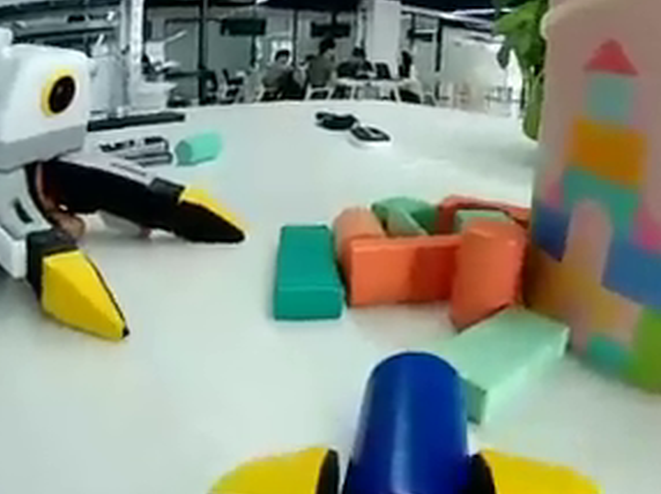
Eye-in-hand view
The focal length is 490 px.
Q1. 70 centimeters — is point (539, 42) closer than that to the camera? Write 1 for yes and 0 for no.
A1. 1

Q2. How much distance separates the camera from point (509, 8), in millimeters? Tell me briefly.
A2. The estimated depth of point (509, 8) from the camera is 512 millimeters.

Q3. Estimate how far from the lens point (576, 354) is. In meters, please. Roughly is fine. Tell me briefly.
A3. Point (576, 354) has a depth from the camera of 0.18 meters.

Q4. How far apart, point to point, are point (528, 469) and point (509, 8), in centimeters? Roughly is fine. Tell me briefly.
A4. The Euclidean distance from point (528, 469) to point (509, 8) measures 57 centimeters.

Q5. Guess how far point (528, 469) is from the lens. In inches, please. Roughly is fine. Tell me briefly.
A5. The range from the camera to point (528, 469) is 3 inches.

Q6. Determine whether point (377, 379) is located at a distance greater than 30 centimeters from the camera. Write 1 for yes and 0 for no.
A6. 0

